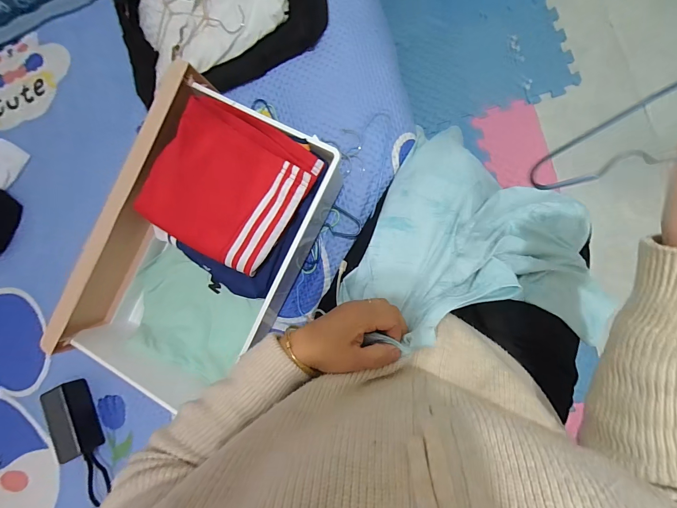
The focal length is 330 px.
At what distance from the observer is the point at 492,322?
17.92 inches

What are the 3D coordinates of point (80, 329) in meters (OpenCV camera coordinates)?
(-0.403, 0.117, 0.510)

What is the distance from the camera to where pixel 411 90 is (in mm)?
962

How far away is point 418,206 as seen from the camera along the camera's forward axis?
0.470 metres

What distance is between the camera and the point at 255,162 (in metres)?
0.457

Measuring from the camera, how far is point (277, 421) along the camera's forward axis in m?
0.279

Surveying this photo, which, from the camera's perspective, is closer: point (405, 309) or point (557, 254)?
point (405, 309)

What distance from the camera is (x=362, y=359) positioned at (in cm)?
33.1

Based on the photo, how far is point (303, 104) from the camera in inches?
22.73

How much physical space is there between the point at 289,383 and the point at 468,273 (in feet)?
0.885

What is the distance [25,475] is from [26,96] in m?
0.725

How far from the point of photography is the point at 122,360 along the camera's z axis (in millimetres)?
509

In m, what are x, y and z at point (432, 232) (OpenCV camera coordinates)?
(0.131, -0.029, 0.453)

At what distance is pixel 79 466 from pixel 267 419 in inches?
21.67

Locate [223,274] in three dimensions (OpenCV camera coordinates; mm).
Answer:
(-169, 30, 477)

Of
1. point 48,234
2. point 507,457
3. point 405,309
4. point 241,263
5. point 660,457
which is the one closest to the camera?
point 507,457

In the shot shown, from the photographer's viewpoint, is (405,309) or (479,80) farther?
(479,80)

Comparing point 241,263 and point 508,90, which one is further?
point 508,90

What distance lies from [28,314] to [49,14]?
599mm

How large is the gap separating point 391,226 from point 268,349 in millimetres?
238

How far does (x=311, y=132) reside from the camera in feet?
1.873

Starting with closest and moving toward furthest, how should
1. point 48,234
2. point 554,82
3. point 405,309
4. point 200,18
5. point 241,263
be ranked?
point 405,309 < point 241,263 < point 200,18 < point 48,234 < point 554,82

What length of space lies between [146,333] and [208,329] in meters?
0.102
